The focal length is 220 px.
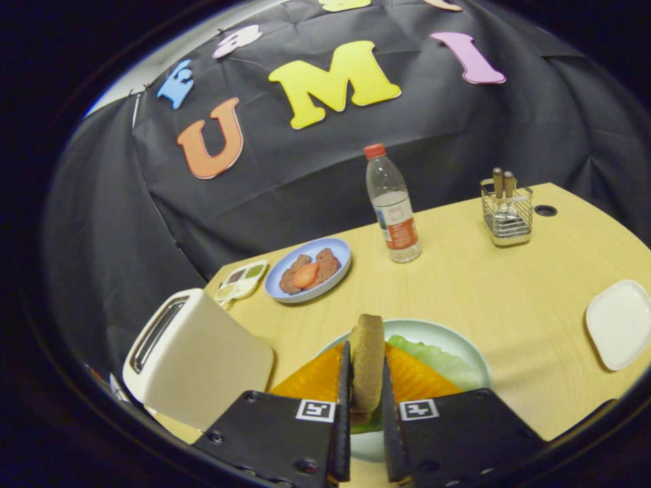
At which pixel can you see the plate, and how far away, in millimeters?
(462, 343), 175 millimeters

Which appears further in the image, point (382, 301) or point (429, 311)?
point (382, 301)

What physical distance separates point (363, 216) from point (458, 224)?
1.161 feet

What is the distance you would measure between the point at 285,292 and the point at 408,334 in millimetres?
290

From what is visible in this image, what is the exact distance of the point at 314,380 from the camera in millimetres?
89

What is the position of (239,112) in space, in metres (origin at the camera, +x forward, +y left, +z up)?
(0.616, 0.354, 0.553)

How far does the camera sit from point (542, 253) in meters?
0.223

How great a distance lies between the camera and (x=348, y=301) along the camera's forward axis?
369 mm

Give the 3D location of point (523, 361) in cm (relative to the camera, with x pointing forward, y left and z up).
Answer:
(12.4, -20.5, -15.1)

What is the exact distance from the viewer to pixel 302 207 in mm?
759

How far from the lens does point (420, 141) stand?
1.798 ft

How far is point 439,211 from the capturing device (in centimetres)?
50.2

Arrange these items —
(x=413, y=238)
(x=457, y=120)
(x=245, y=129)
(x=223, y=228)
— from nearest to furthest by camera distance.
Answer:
(x=413, y=238) → (x=457, y=120) → (x=245, y=129) → (x=223, y=228)

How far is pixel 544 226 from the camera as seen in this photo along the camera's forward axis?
262 millimetres

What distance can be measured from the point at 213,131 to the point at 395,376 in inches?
37.75

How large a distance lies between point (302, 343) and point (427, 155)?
654 mm

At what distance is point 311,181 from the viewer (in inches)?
27.64

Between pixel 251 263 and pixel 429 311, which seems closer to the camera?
pixel 429 311
